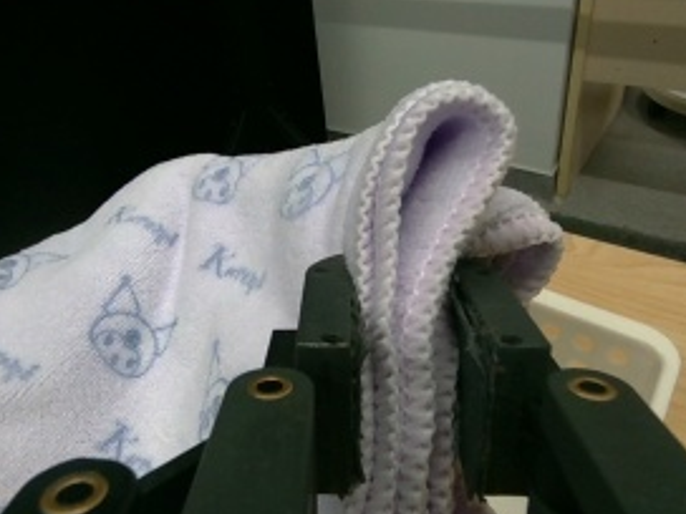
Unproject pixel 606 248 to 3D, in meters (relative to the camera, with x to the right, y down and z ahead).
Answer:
(0.192, -0.006, 0.395)

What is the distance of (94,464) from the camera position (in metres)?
0.062

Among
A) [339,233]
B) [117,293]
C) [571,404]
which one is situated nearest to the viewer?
[571,404]

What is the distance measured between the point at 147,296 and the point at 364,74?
1417 millimetres

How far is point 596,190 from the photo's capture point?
1436 millimetres

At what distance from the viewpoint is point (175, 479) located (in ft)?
0.220

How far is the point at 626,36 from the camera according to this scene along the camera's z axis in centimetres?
114.6

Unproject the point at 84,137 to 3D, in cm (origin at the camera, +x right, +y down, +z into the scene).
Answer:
(-49.4, -22.9, 105.5)

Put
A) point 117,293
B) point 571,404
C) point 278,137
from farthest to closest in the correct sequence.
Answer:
point 278,137
point 117,293
point 571,404

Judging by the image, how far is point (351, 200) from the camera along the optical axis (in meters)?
0.102

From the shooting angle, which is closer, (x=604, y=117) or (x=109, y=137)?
(x=109, y=137)

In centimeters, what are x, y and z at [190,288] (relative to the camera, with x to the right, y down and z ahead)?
(-4.3, 0.9, 15.3)

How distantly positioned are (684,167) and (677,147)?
0.114 m

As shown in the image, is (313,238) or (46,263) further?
(46,263)

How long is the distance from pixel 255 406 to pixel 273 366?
0.050ft

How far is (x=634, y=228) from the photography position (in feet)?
4.281

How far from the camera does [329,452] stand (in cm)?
7.8

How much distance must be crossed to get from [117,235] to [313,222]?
0.231ft

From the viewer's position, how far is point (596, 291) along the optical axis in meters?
0.364

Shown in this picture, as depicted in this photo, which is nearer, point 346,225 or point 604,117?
point 346,225

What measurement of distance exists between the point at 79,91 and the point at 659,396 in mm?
1083

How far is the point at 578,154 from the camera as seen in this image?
142.2 centimetres
